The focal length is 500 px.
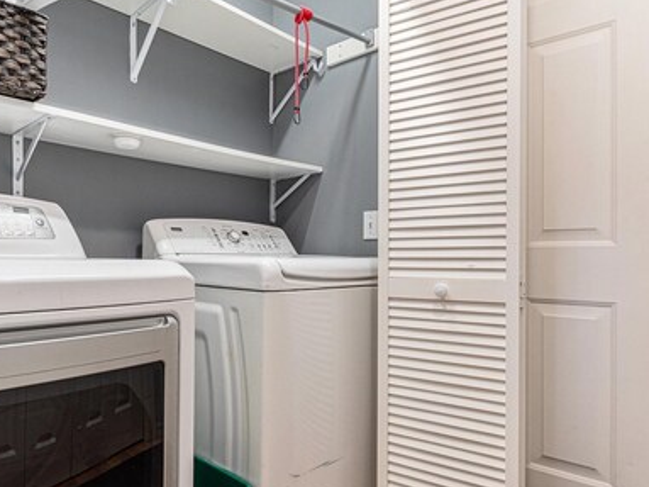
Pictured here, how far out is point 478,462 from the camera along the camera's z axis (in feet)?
4.71

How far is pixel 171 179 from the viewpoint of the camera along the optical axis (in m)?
1.93

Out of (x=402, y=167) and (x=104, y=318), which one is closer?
(x=104, y=318)

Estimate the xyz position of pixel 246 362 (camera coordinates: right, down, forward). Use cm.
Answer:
(-22, 33, 135)

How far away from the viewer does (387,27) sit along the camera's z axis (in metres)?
1.66

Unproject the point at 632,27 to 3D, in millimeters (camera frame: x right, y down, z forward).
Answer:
(941, -661, 1681)

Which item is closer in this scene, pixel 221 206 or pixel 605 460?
pixel 605 460

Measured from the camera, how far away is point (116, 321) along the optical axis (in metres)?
0.96

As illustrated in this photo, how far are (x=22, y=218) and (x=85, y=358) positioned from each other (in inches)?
26.7

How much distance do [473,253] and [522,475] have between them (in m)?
0.62

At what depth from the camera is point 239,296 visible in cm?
137

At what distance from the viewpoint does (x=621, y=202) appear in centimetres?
167

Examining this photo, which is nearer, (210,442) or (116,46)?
(210,442)

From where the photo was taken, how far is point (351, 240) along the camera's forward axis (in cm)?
212

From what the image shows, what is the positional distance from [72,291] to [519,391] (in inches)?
45.5

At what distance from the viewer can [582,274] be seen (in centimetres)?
173

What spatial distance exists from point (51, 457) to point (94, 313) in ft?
0.90

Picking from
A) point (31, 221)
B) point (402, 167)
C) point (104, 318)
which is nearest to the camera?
point (104, 318)

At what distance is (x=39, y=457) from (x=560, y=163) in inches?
68.3

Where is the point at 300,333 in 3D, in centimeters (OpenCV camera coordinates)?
(-7, 26, 142)

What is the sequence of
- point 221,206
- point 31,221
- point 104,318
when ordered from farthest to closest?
1. point 221,206
2. point 31,221
3. point 104,318

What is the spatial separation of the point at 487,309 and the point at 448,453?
1.45 feet

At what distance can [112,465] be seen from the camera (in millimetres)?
954
